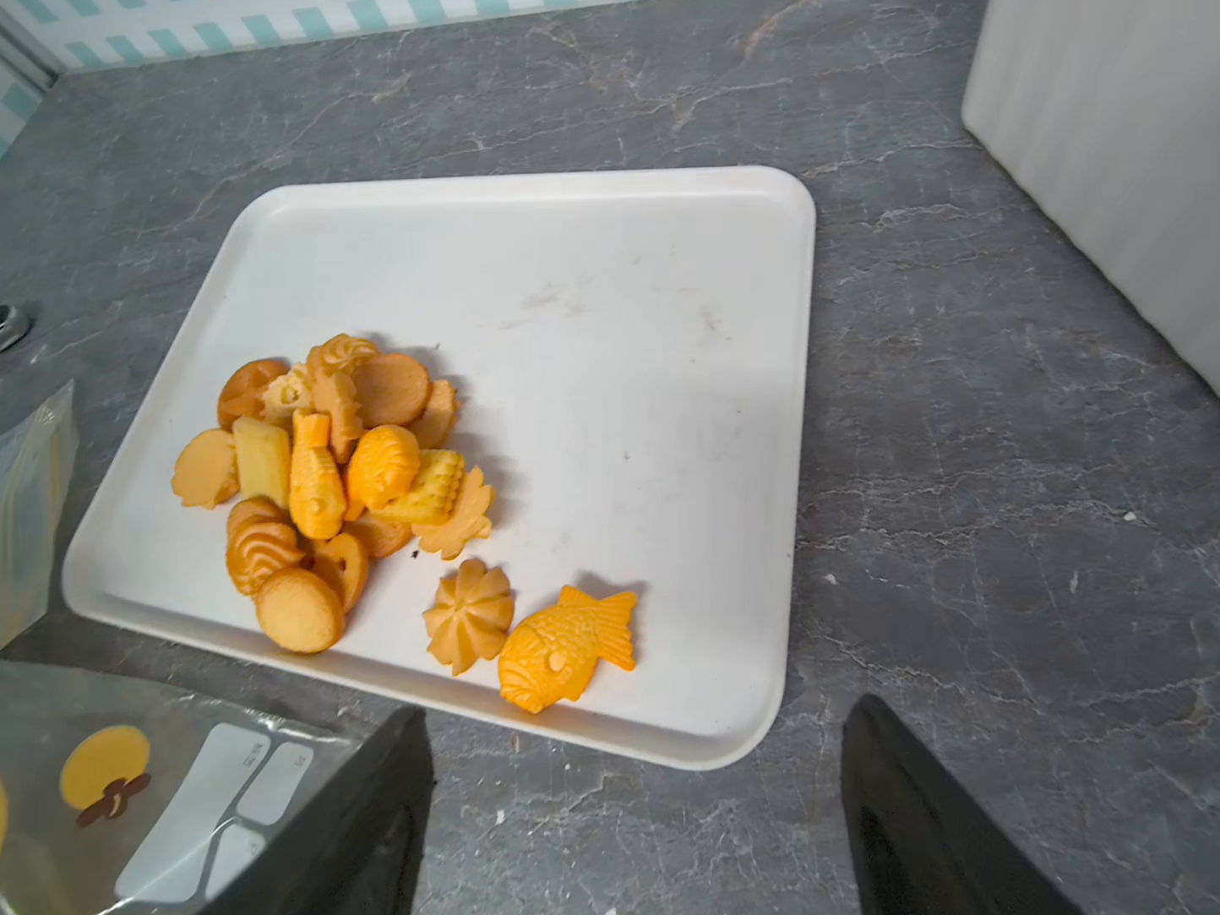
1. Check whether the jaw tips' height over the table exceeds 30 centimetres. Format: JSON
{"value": false}
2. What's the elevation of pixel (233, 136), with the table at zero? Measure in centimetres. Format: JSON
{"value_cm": 0.0}
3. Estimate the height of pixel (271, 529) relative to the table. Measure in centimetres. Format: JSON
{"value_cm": 3.0}
